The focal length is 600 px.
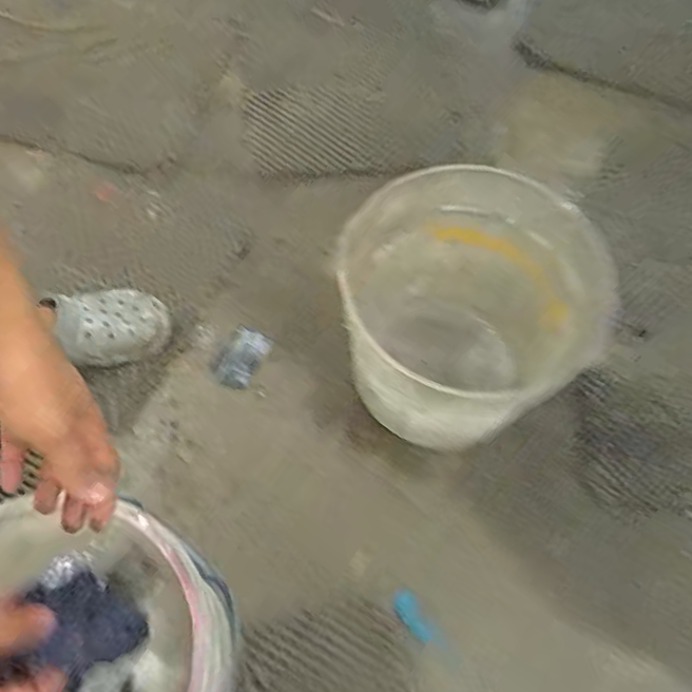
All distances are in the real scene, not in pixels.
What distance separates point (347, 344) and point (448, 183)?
29.8 centimetres

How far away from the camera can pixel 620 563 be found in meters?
0.859

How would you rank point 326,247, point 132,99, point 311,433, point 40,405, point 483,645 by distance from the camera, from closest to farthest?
point 40,405
point 483,645
point 311,433
point 326,247
point 132,99

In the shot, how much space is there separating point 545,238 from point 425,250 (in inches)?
8.28

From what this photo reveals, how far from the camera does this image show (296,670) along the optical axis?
785 mm

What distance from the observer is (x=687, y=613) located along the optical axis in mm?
822

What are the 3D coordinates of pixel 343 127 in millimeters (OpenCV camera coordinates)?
(-5, -417, 1147)

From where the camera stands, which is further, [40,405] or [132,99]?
[132,99]

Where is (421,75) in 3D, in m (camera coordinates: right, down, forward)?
(0.166, -0.596, 1.326)

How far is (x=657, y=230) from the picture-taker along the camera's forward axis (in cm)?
113.1

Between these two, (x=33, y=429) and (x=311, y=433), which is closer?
(x=33, y=429)

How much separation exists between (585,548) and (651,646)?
0.462 ft

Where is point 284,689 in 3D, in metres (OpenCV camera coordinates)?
(-0.080, 0.443, 0.775)

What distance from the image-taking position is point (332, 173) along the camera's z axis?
1121 mm

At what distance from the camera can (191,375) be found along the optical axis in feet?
3.165

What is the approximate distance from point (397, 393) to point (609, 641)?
1.453ft

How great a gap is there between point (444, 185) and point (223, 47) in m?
0.703

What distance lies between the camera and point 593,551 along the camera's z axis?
2.836 feet

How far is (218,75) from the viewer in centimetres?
123.4

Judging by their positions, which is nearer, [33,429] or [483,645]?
[33,429]

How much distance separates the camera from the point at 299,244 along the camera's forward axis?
1.056 m

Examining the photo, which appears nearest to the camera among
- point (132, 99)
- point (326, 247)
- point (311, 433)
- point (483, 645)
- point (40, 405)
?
point (40, 405)

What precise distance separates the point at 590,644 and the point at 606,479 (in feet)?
0.771
